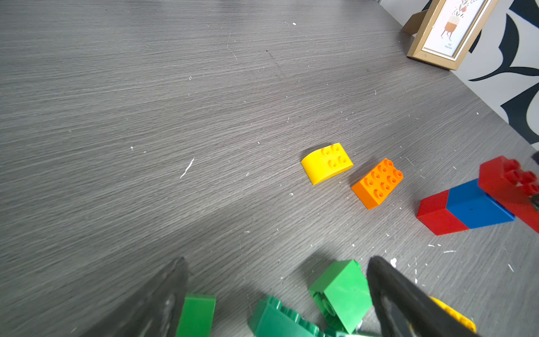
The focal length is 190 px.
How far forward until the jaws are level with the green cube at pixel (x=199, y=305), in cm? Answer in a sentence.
To be level with the green cube at pixel (x=199, y=305), the gripper must still advance 0.7cm.

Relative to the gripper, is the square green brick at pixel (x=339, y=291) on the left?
No

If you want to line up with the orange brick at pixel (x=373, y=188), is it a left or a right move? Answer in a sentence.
From the hand's current position, the orange brick at pixel (x=373, y=188) is to the right.

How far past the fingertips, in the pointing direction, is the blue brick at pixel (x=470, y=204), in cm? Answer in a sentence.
Only counting the approach direction, the blue brick at pixel (x=470, y=204) is forward of the fingertip plane by 9.2cm.

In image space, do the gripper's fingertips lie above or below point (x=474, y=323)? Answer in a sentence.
The gripper's fingertips appear above point (x=474, y=323) in the image.

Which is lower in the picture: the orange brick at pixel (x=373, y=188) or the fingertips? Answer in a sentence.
In the picture, the fingertips appear lower than the orange brick at pixel (x=373, y=188).

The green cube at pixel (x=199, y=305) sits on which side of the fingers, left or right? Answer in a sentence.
Relative to the gripper, the green cube at pixel (x=199, y=305) is on the left.

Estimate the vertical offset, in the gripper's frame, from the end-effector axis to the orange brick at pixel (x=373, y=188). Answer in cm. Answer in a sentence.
For the arm to point straight at the orange brick at pixel (x=373, y=188), its up/down shift in the gripper's own frame is 3.7cm down.

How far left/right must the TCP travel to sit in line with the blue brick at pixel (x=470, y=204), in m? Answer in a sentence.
Lining my fingers up with the blue brick at pixel (x=470, y=204) takes a sideways move of 0.203m to the right.

